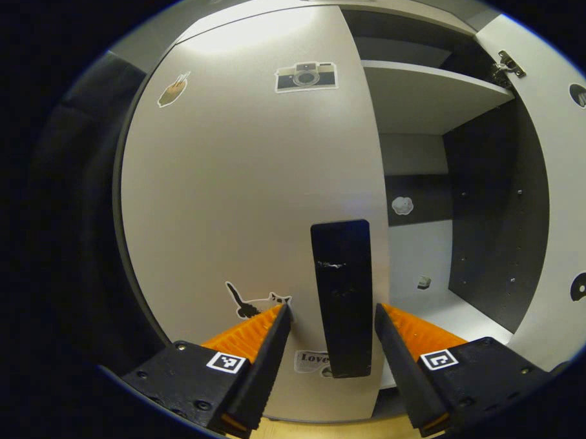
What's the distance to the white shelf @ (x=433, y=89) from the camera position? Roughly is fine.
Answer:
17 cm
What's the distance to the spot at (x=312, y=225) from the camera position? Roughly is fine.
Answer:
13 cm
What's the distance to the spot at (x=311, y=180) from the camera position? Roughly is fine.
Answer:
13 cm
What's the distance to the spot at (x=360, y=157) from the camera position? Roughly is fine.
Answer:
13 cm
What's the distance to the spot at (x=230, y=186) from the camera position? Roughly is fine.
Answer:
14 cm
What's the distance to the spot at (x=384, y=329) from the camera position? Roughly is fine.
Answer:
10 cm
